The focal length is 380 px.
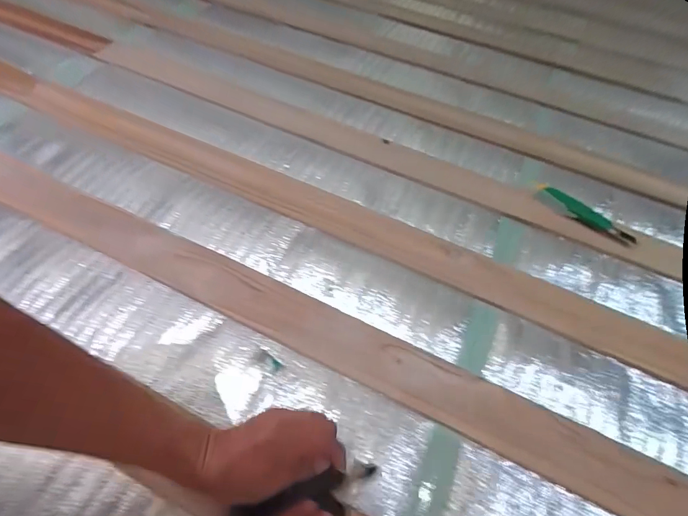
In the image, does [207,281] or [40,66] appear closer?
[207,281]

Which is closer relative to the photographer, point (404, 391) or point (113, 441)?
point (113, 441)

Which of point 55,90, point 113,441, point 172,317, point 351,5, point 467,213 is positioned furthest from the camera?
point 351,5

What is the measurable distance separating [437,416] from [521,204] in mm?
412

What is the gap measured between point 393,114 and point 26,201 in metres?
0.708

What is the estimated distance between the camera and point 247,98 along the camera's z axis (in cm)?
81.6

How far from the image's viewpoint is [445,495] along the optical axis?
0.441 metres

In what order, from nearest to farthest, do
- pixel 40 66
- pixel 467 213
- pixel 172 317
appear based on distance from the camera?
pixel 172 317 < pixel 467 213 < pixel 40 66

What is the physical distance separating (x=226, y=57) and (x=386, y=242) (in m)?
0.618

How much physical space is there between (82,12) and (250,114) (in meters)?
0.843

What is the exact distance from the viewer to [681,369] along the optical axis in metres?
0.522

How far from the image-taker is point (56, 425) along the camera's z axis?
295 millimetres

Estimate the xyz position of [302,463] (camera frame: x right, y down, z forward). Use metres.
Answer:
(-0.038, 0.189, 0.352)

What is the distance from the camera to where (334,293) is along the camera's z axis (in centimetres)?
59.0

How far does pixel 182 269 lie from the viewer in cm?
59.8

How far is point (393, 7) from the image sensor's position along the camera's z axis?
3.458 feet

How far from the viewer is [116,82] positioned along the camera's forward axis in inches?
35.59

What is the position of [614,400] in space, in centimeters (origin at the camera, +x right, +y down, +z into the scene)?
(36.0, 19.0, 51.0)

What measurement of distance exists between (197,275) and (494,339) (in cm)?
45.3

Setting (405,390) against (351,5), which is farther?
(351,5)

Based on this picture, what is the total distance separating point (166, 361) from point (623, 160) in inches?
34.22

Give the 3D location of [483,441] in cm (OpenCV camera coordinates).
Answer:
(17.2, 22.7, 47.3)

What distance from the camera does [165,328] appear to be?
0.542 m
